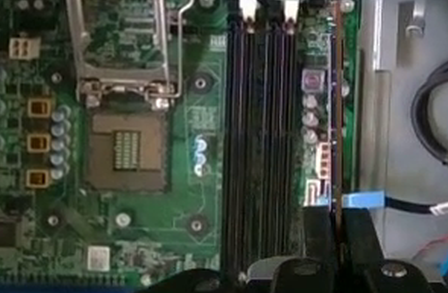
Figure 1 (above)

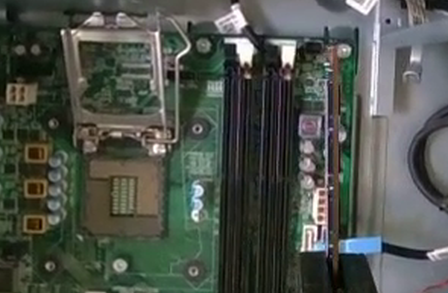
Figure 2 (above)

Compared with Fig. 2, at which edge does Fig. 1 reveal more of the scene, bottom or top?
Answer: bottom
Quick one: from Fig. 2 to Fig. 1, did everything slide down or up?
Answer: up
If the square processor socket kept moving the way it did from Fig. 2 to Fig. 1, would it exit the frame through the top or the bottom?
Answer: the top
